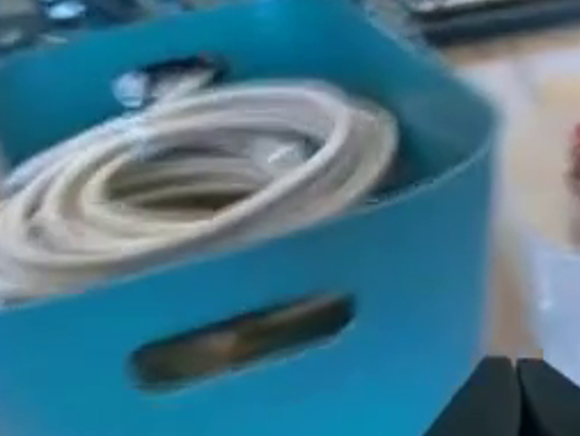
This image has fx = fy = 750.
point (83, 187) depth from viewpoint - 0.327 meters
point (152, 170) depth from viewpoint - 0.356 meters
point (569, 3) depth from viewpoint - 0.683 meters
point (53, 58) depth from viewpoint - 0.399 meters
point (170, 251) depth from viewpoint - 0.257 meters
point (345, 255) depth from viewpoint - 0.198 meters
